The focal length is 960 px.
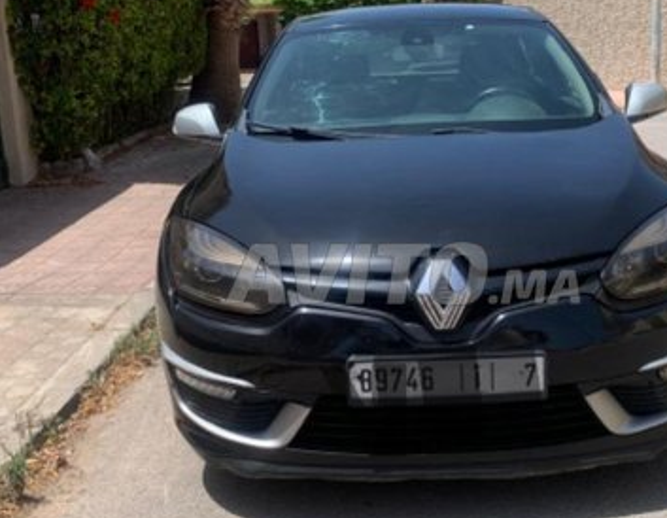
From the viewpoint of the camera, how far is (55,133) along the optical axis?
10453 millimetres

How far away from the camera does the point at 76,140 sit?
10.6 meters

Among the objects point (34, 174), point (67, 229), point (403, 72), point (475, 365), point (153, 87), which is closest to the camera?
point (475, 365)

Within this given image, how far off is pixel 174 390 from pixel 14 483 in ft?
2.40

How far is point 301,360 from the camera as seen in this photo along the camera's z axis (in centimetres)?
285

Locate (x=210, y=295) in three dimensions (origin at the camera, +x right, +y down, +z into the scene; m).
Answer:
(-0.38, 0.12, 3.05)

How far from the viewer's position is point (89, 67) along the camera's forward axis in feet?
34.0

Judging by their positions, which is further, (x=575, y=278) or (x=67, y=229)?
(x=67, y=229)

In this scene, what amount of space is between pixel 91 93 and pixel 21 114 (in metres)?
0.79

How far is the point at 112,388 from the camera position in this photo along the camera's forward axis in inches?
177

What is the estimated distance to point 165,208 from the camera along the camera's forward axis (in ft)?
28.9

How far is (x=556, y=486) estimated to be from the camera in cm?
319

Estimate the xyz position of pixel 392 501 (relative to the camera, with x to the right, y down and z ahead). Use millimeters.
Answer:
(196, 810, 3192)

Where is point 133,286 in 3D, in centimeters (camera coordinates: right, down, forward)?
(-125, 17, 612)

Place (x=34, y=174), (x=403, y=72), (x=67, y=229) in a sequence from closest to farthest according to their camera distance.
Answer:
(x=403, y=72), (x=67, y=229), (x=34, y=174)

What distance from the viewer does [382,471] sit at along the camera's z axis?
2.91 meters

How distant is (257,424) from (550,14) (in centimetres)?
2470

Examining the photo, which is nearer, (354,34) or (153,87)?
(354,34)

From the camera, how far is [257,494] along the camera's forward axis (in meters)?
3.35

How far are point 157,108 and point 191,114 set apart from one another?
1102 centimetres

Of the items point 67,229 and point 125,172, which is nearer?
point 67,229

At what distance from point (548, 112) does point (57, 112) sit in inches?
293

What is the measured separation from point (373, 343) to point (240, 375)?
1.48 ft
